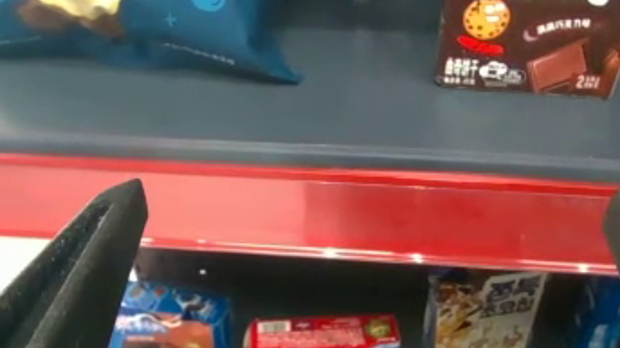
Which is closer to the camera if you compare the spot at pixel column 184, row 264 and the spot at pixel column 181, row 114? spot at pixel column 181, row 114
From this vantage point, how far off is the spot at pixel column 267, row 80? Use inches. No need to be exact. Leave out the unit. 12
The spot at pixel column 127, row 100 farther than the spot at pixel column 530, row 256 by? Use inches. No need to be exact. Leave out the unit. 2
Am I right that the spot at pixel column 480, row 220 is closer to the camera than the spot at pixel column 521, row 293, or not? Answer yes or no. yes
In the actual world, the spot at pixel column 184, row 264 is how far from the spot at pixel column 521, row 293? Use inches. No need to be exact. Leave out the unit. 14
